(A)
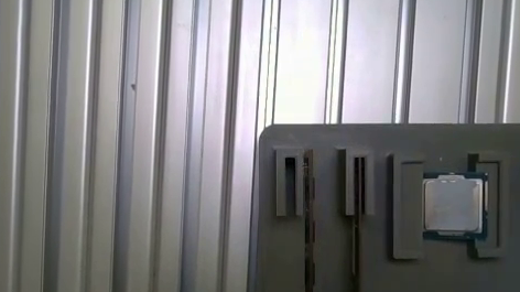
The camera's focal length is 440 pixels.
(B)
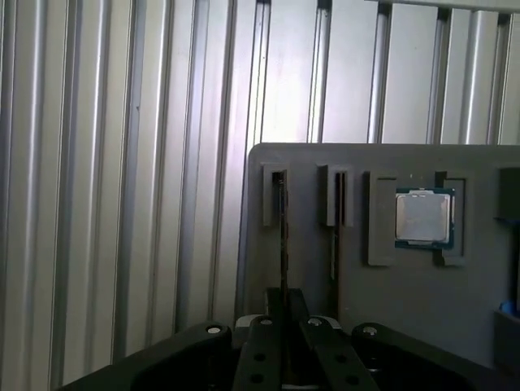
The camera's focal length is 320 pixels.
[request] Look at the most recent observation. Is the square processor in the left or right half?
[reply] right
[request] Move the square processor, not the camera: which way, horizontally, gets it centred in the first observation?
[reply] left
